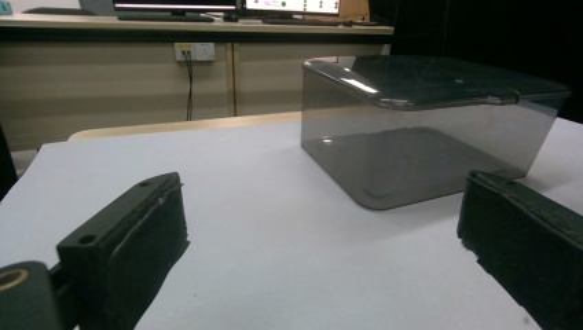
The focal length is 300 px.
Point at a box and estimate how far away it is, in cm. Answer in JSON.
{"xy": [426, 131], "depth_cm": 23.8}
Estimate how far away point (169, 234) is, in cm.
8.1
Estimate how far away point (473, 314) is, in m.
0.178
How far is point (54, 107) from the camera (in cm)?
122.3
